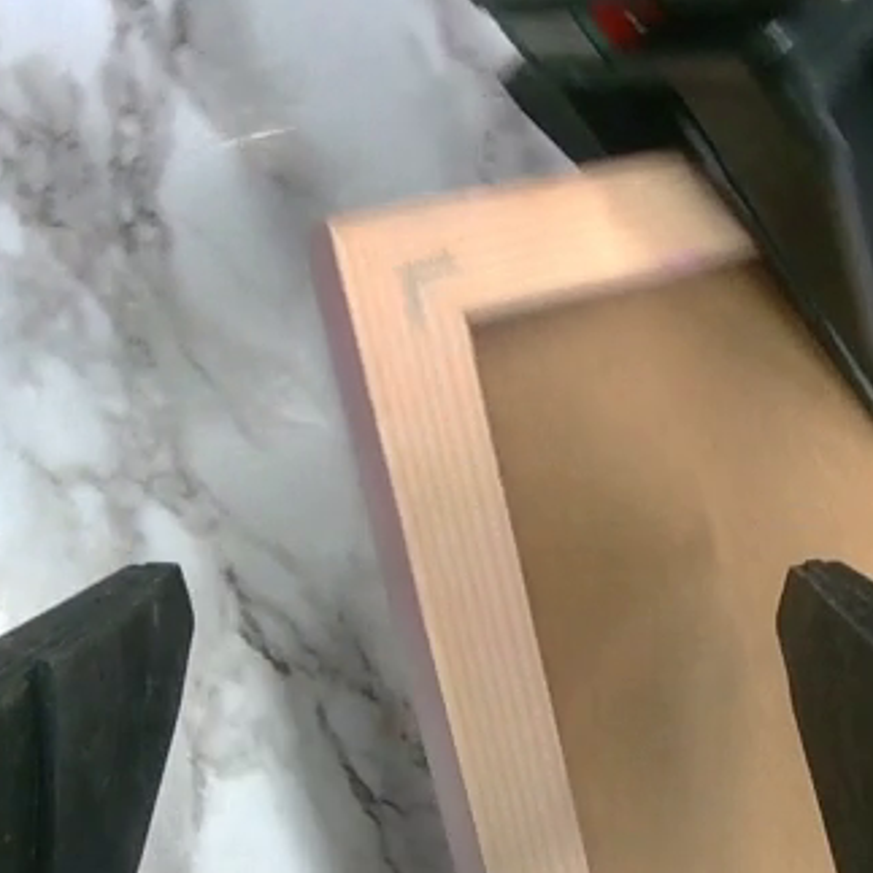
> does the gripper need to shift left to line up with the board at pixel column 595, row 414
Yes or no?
no
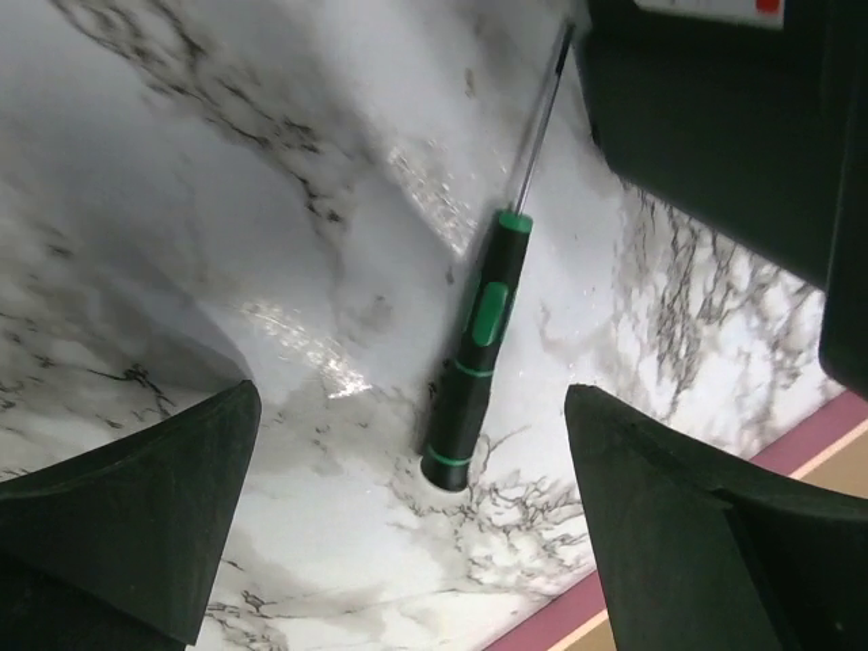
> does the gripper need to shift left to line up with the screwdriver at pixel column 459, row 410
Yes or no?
no
